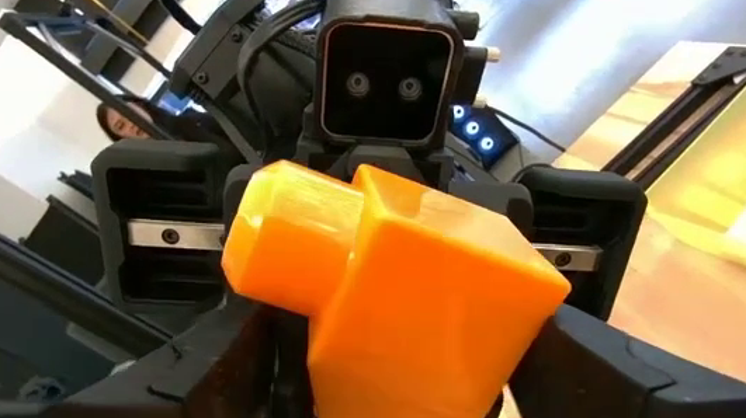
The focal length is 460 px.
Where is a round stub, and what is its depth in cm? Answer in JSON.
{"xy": [283, 239], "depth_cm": 7.7}
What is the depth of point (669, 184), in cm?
50.5
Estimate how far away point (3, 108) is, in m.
3.97
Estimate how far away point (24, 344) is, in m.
2.73
